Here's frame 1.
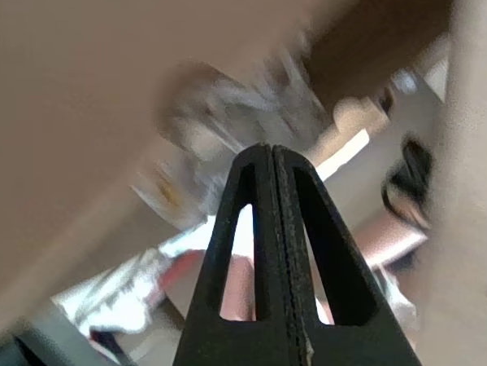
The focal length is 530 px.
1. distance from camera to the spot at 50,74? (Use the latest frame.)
The z-distance from the camera to the spot at 50,74 is 18.0 cm.
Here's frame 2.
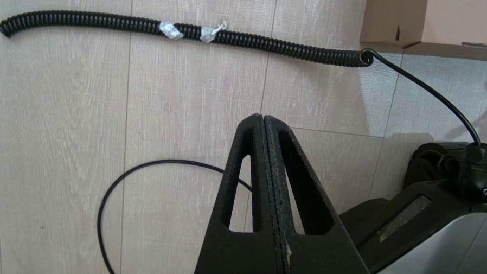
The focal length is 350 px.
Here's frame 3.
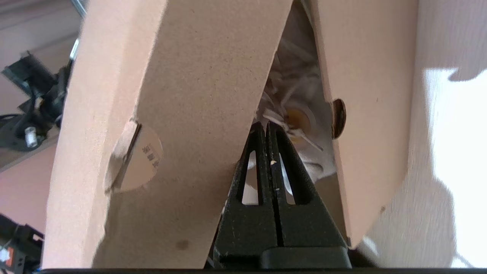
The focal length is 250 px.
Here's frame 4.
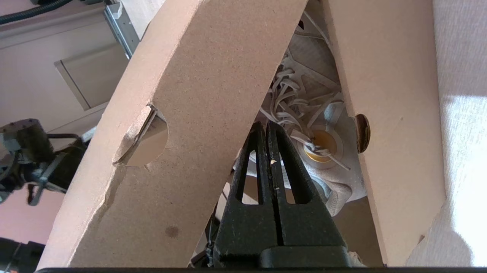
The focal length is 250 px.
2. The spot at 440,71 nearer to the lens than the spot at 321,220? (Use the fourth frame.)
no
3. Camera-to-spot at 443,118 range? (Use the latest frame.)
Along the camera's viewing axis, the spot at 443,118 is 23.3 cm out.
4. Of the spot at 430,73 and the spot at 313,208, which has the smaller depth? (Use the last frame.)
Comparing how far the spot at 430,73 and the spot at 313,208 are from the camera, the nearer is the spot at 313,208.
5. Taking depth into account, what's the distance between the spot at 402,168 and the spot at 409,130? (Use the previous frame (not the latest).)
The straight-line distance between the spot at 402,168 and the spot at 409,130 is 4.1 cm.
